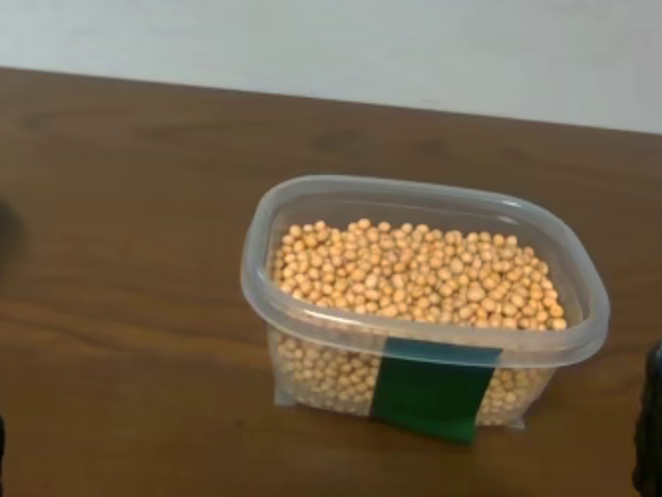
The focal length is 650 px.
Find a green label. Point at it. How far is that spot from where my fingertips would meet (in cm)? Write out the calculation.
Where the fingertips would meet: at (302, 434), depth ≈ 9.5 cm
Green label: at (426, 398), depth ≈ 28.0 cm
Ahead = object depth − fingertip depth = 28.0 − 9.5 = 18.5 cm
Right of the fingertips ≈ 5.4 cm
Down from the fingertips ≈ 5.3 cm
Distance = √(ahead² + right² + down²) = √(18.5² + 5.4² + 5.3²) = 20.0 cm
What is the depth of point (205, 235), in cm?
41.5
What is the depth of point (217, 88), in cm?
62.3
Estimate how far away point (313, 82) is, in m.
0.62
